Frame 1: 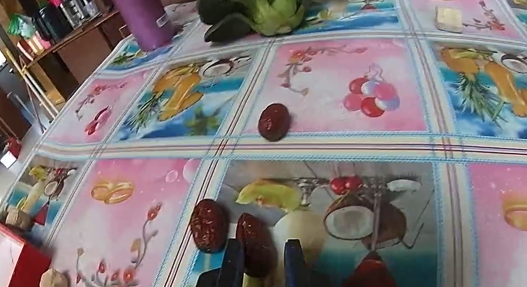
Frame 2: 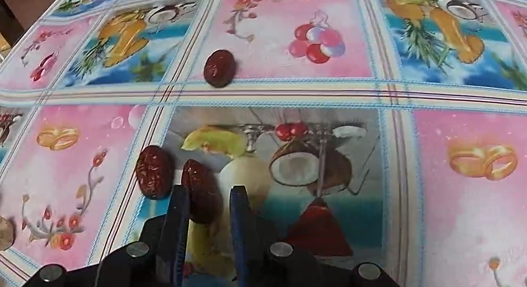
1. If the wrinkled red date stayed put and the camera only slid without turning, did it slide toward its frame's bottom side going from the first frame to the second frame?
yes
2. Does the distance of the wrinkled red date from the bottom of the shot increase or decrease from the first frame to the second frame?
increase
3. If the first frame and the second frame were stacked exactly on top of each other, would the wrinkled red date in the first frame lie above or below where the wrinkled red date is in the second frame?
below
